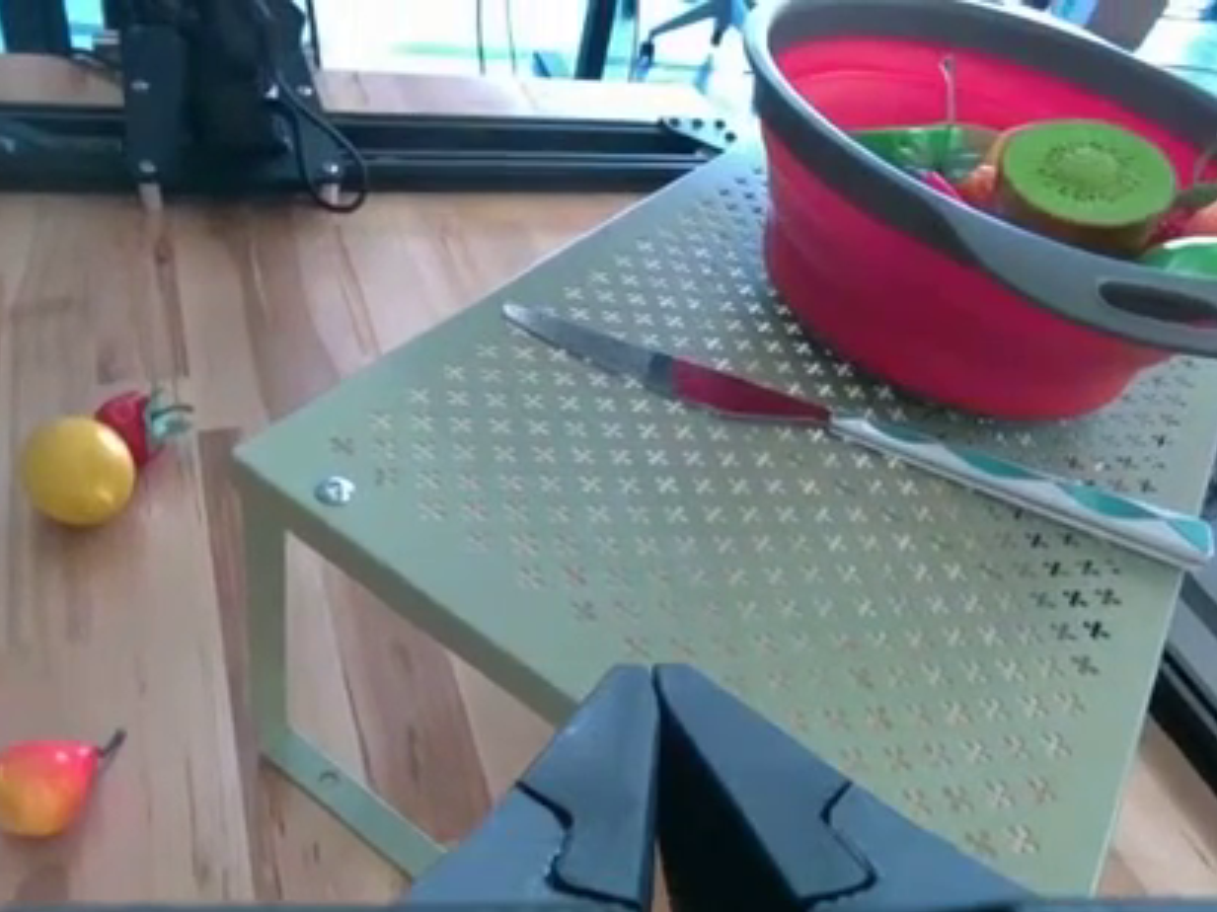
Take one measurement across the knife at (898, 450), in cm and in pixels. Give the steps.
True size ≈ 21.9 cm
Edge pixels: (527, 332), (1213, 550)
Apparent size = sqrt((1213 - 527)^2 + (550 - 332)^2) = 720 px
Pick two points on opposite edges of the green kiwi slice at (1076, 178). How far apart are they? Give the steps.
True size ≈ 4.9 cm
Edge pixels: (1001, 153), (1167, 209)
Apparent size = sqrt((1167 - 1001)^2 + (209 - 153)^2) = 175 px
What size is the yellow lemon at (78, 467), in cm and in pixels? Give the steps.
True size ≈ 4.5 cm
Edge pixels: (78, 418), (78, 525)
Apparent size = 525 - 418 = 107 px
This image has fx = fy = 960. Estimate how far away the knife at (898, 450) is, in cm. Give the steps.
Distance from the camera = focal length * true size / apparent size = 960 * 21.9 / 720 = 29.2 cm
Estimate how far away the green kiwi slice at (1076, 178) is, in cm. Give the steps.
Distance from the camera = focal length * true size / apparent size = 960 * 4.9 / 175 = 26.9 cm
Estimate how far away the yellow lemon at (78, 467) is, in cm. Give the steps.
Distance from the camera = focal length * true size / apparent size = 960 * 4.5 / 107 = 40.4 cm
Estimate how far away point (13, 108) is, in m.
0.60
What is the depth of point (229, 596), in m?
0.40
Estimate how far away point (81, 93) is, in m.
0.65
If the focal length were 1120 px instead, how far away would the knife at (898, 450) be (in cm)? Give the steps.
Distance from the camera = focal length * true size / apparent size = 1120 * 21.9 / 720 = 34.1 cm
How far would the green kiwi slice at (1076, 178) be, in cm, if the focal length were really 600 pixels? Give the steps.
Distance from the camera = focal length * true size / apparent size = 600 * 4.9 / 175 = 16.8 cm
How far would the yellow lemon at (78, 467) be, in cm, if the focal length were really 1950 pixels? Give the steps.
Distance from the camera = focal length * true size / apparent size = 1950 * 4.5 / 107 = 82.0 cm
